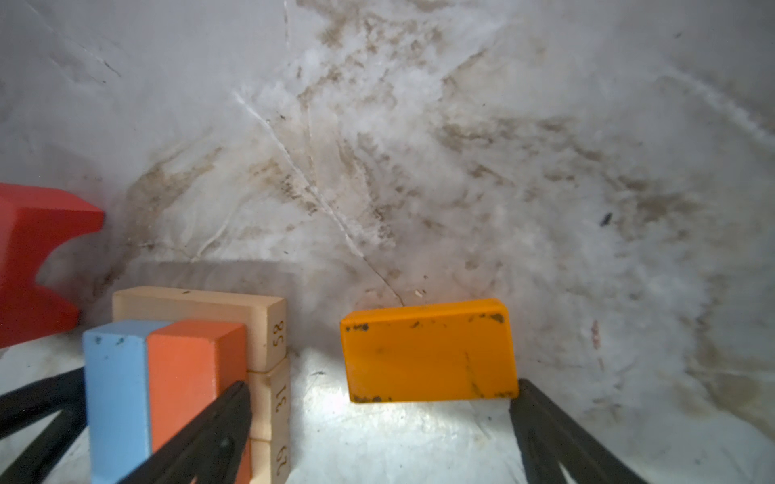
If the orange-red block seen at (197,351) were turned to face the yellow-orange block seen at (437,351), would it be facing to the right or left in the photo?
=> right
Viewing this photo the right way up, on which side of the yellow-orange block seen at (437,351) does the tan cube seen at (270,385) appear: right or left?
=> left
If the light blue block seen at (114,343) were pushed a little toward the right edge of the frame, would it get farther from the centre?
=> no
